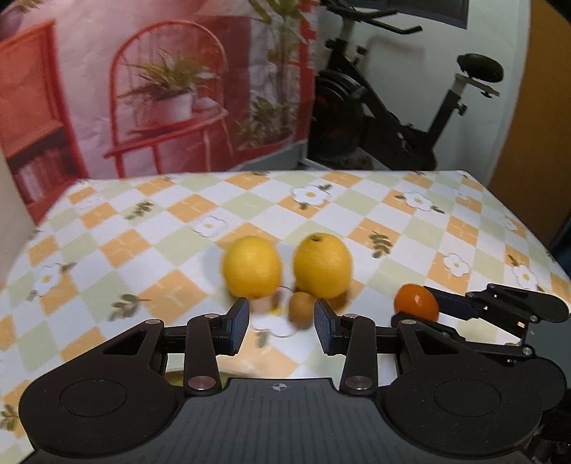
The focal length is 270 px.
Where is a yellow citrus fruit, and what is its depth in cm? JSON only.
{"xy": [322, 258], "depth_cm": 22.0}
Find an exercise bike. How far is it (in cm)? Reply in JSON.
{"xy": [342, 127], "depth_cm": 120.7}
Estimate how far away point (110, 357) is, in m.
0.063
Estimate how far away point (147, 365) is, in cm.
6.4
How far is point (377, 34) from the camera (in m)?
1.036
